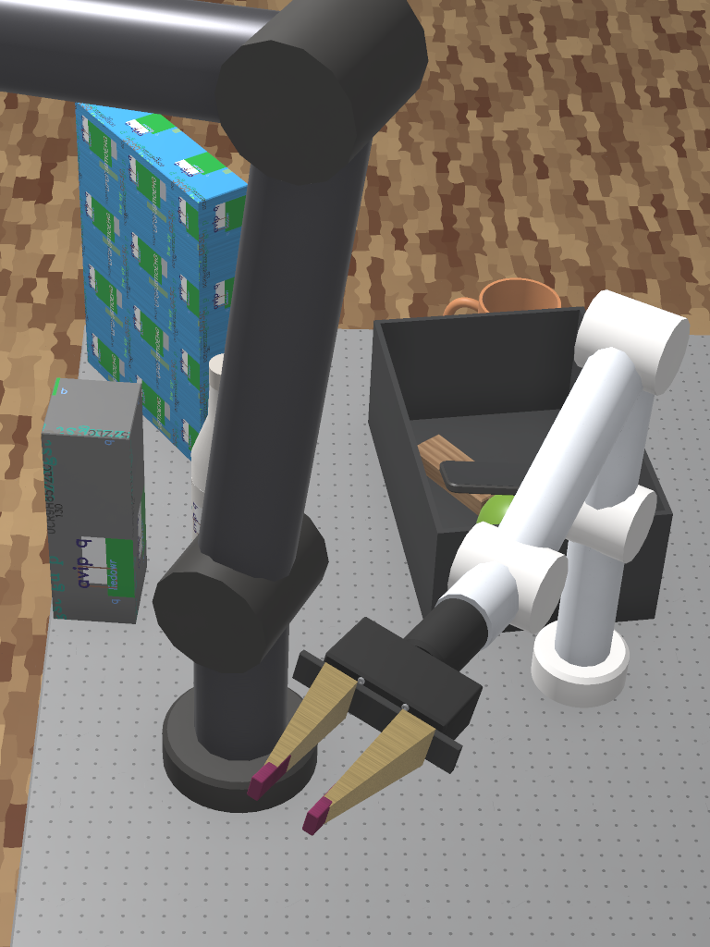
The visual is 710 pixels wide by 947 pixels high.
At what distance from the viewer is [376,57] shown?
1274 mm

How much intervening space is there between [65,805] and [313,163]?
62.7 cm

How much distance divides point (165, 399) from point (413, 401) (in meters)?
0.237

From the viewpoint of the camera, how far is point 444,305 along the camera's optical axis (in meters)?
3.603

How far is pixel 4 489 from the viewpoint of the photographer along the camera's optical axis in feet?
10.478

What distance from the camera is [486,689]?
1.795 metres

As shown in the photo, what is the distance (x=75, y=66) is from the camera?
1.329 m

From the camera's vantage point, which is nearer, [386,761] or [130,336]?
[386,761]

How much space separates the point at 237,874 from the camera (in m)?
1.633

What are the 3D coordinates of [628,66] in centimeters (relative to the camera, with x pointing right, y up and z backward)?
(54.0, 80.5, -426.1)

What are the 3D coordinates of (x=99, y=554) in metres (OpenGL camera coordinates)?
(-0.212, -0.067, -1.789)

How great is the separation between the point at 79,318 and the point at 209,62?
226.8 centimetres

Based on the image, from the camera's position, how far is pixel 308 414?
4.782 feet

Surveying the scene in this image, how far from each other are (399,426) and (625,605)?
251 millimetres

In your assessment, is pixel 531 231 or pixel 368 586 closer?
pixel 368 586

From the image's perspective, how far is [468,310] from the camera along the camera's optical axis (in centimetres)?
359.6
